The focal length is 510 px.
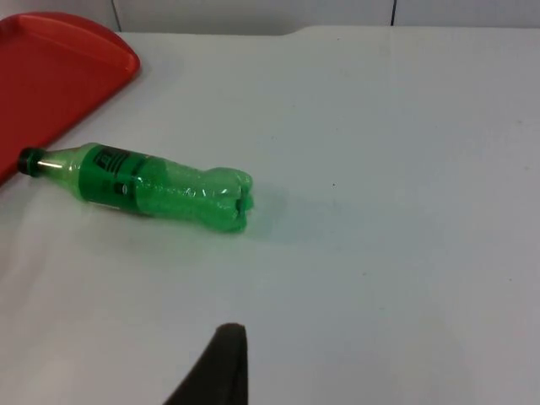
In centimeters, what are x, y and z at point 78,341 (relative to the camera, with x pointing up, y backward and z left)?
(-10.2, -42.6, 15.7)

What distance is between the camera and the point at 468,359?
1.315ft

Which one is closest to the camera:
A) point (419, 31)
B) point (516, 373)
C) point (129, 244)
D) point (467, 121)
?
point (516, 373)

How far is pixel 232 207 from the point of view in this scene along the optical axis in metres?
0.46

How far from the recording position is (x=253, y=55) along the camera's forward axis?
27.17 inches

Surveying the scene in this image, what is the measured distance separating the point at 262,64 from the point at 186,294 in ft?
1.16

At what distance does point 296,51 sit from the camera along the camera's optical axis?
69.2cm

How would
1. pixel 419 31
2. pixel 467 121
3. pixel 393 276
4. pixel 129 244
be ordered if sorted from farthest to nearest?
pixel 419 31
pixel 467 121
pixel 129 244
pixel 393 276

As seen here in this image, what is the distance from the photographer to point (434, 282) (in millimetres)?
447

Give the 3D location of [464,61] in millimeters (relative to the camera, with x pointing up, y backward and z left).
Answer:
(199, -661, -249)

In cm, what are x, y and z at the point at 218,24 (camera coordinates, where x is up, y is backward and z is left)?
(27.8, -74.4, 7.2)

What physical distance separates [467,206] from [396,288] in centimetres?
12.3

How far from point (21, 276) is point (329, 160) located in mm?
321

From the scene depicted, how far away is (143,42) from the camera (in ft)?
2.36

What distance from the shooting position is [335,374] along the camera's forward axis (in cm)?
39.7

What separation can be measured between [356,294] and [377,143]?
0.652 ft

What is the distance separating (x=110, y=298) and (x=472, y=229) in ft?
1.10

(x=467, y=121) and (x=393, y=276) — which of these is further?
(x=467, y=121)

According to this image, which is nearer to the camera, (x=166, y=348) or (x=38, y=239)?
(x=166, y=348)

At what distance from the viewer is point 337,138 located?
574mm

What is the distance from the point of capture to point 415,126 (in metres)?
0.58

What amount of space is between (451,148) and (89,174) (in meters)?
0.37
